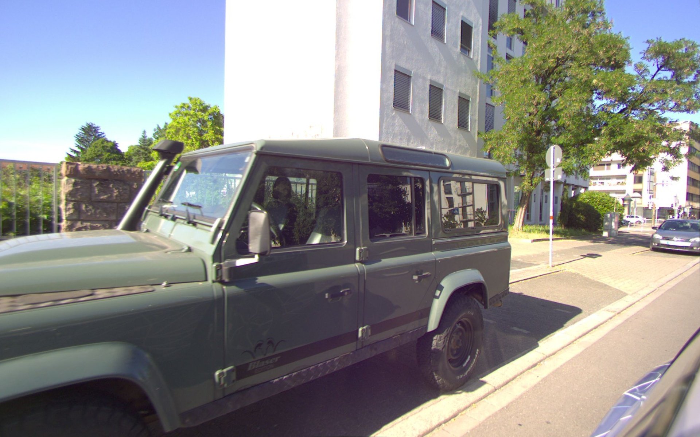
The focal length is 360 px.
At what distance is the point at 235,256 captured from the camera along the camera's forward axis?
3.31 meters

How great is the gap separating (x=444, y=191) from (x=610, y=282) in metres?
7.34

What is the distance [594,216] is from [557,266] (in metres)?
18.4

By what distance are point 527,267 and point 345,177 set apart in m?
8.53

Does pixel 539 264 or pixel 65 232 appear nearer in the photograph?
pixel 65 232

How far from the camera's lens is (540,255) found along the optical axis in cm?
1172

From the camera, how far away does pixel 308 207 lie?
2.31 meters

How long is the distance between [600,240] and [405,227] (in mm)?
20048

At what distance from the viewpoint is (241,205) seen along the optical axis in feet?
7.20

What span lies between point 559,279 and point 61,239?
8.82 m

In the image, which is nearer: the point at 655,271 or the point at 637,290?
the point at 637,290

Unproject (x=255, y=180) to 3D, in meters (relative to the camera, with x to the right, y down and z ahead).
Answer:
(-0.45, -0.16, 1.79)

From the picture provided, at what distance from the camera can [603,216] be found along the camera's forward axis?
24620 millimetres

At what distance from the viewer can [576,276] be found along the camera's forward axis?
844 centimetres

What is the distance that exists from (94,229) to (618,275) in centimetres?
1066

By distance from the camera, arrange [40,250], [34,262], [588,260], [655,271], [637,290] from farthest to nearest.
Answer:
[588,260] > [655,271] > [637,290] > [40,250] > [34,262]

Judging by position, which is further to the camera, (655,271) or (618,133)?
(618,133)

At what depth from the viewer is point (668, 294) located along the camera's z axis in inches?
275

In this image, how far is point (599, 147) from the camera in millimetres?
13788

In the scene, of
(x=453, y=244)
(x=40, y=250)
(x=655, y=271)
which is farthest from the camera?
(x=655, y=271)

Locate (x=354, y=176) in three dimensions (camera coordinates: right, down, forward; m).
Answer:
(0.06, -0.24, 2.36)

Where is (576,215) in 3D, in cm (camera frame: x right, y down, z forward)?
(1567, 9, 2449)

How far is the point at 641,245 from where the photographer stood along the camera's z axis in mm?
17187
